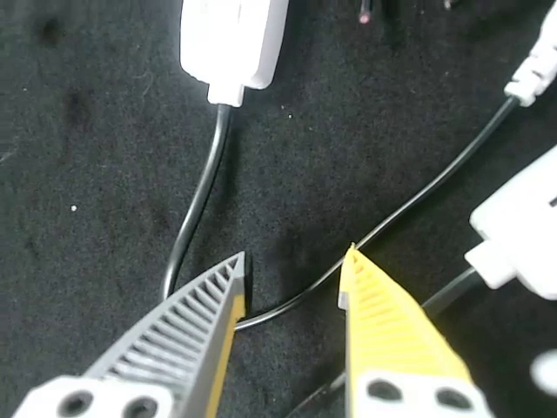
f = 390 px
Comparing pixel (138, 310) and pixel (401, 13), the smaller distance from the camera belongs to pixel (401, 13).
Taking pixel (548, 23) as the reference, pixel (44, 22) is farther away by 6.6 centimetres.
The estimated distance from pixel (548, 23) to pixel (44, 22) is 18.7 centimetres.
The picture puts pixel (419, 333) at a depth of 8.6 centimetres.
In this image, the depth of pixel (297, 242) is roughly 13.6 centimetres.
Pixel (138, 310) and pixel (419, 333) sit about 10.9 centimetres from each other.
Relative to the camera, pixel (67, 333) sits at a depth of 16.6 centimetres.
